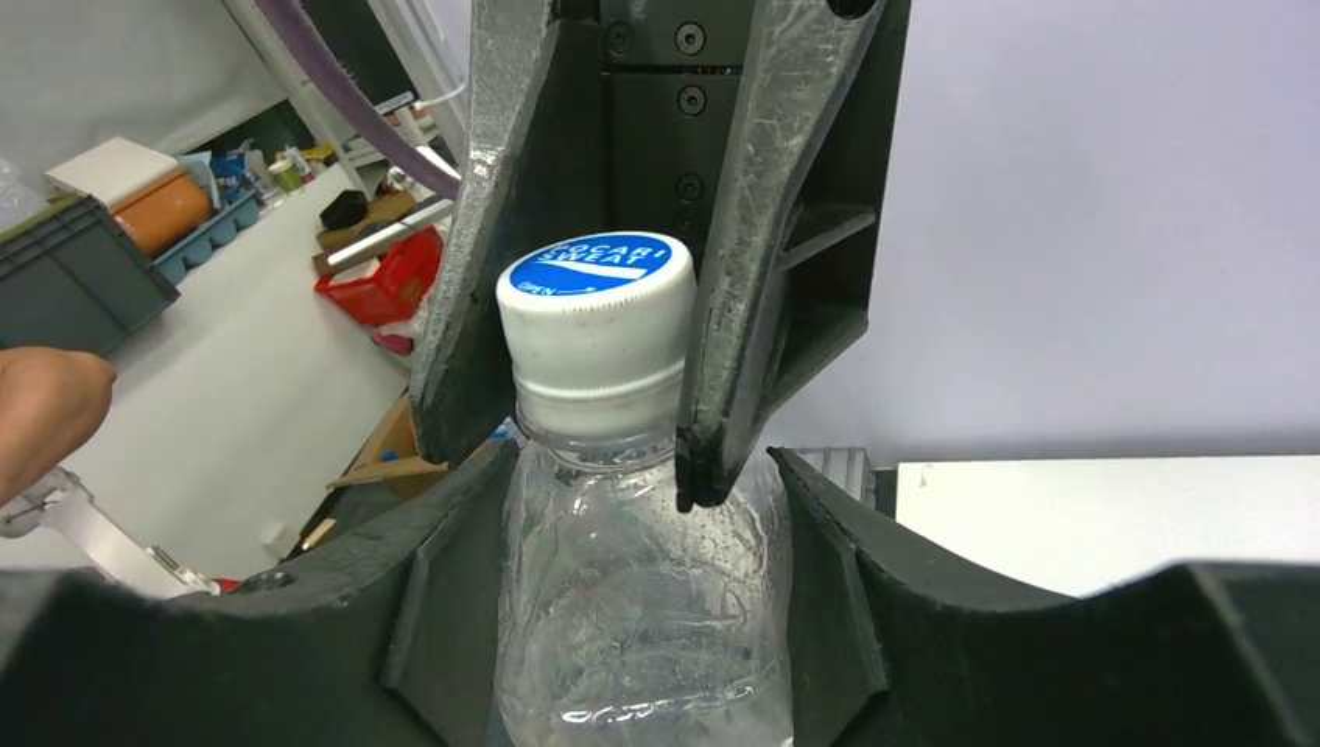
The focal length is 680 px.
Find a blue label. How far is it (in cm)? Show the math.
Location: (598, 263)
Edge pixels: (509, 281), (670, 249)
Size in pixels = sqrt((670 - 509)**2 + (281 - 249)**2) = 164 px
True size ~ 2.5 cm
Depth = focal length * true size / size in pixels = 680 * 2.5 / 164 = 10.4 cm
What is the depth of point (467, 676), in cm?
10.4
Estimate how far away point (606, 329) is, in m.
0.089
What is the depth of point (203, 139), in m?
2.438
